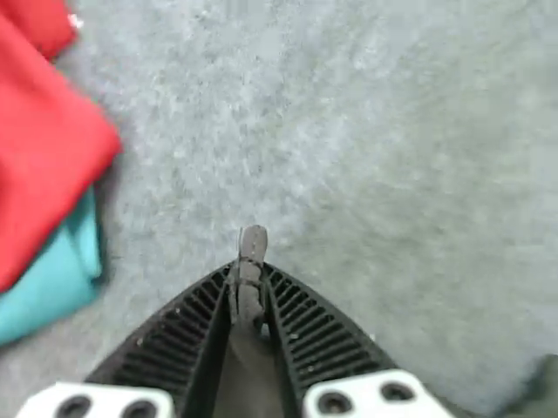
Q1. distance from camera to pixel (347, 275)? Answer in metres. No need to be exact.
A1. About 0.19m.

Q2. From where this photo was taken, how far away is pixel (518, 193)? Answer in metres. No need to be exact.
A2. 0.20m from the camera.

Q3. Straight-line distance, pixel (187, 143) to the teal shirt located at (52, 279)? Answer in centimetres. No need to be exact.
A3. roughly 8cm

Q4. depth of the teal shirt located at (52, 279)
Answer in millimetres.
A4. It's 153mm away.

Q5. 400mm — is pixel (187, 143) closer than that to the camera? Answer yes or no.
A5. Yes.

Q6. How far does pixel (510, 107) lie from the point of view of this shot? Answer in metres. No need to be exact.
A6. Pixel (510, 107) sits about 0.20m away.

